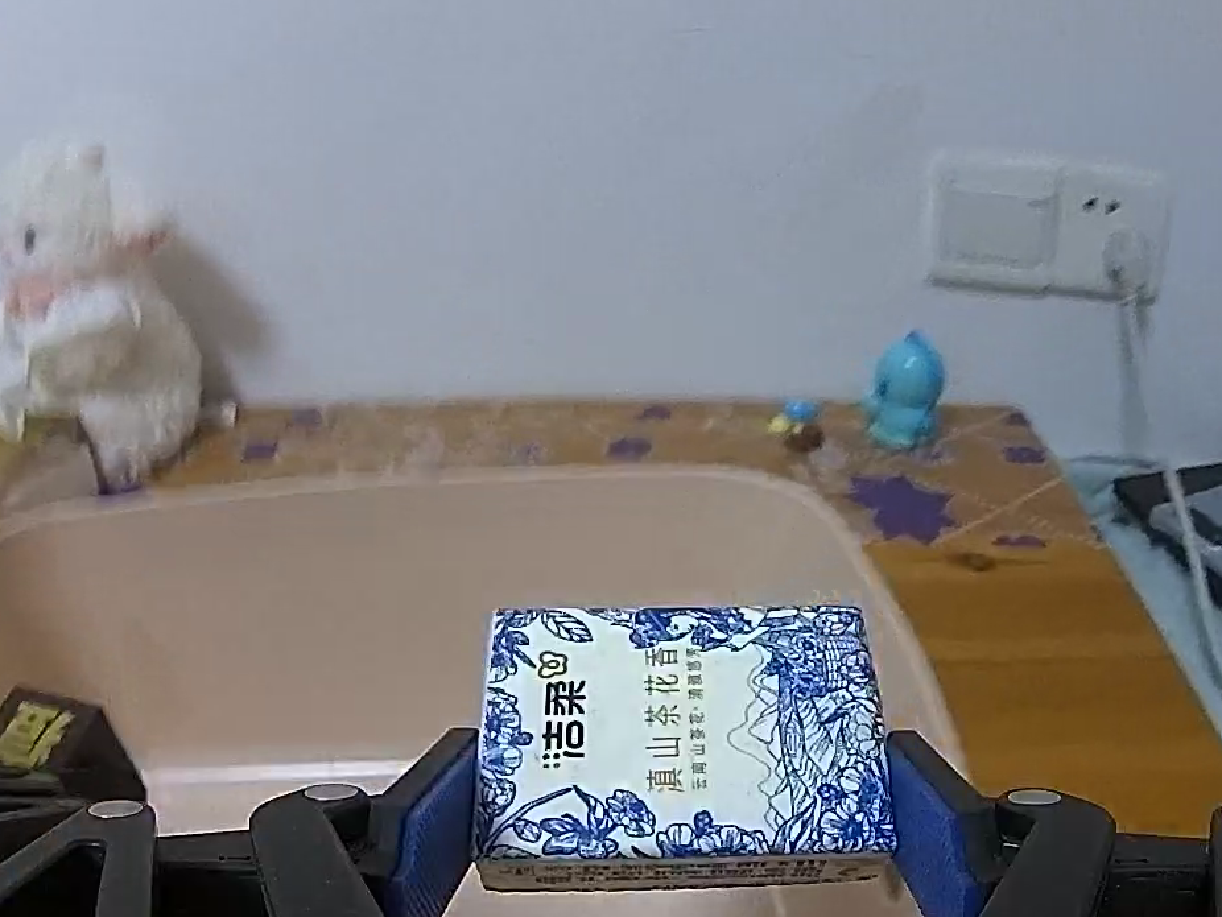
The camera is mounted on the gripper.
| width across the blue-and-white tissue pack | 5.6 centimetres. |
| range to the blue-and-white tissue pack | 13.1 centimetres. |
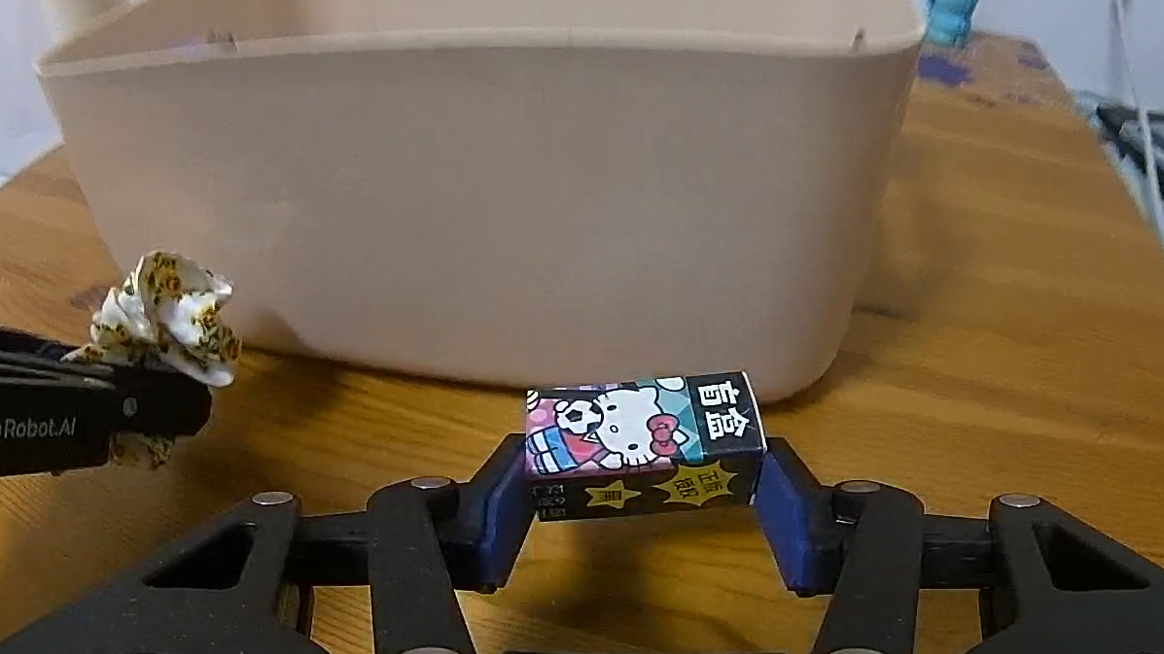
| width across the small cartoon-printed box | 2.7 centimetres. |
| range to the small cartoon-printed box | 13.4 centimetres. |
